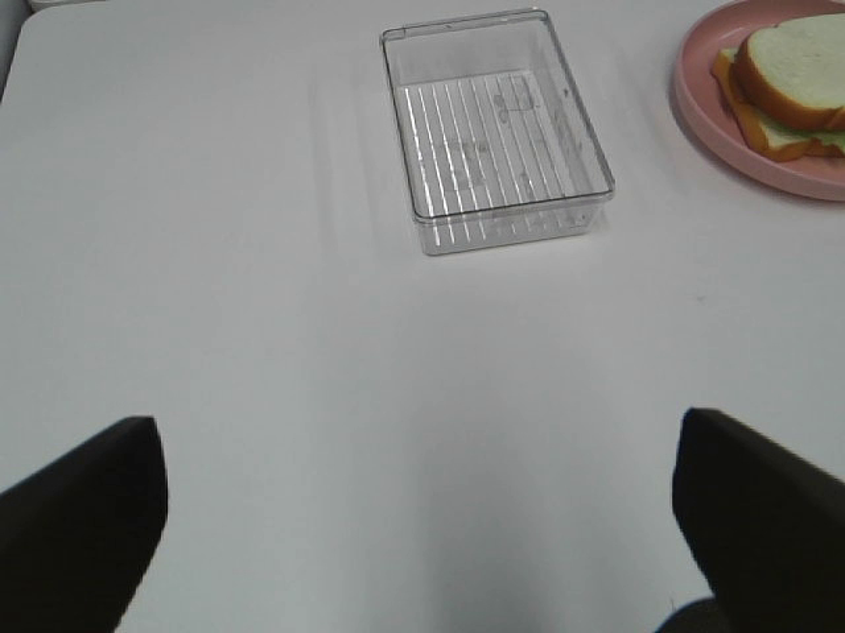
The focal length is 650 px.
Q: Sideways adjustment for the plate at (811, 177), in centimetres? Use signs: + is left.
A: -26.9
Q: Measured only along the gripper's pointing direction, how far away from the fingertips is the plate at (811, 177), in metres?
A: 0.337
